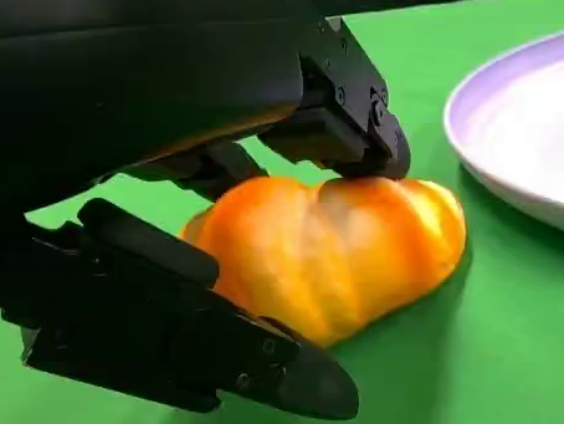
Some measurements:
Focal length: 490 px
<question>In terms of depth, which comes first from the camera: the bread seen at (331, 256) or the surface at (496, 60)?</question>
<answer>the bread seen at (331, 256)</answer>
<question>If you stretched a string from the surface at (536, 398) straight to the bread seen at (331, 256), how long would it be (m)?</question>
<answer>0.070m</answer>
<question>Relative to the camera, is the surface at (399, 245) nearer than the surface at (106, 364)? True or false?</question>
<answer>false</answer>
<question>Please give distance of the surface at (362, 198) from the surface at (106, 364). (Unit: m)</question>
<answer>0.092m</answer>
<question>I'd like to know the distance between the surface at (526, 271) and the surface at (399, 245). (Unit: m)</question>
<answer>0.056m</answer>
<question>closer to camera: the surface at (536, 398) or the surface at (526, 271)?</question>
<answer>the surface at (536, 398)</answer>
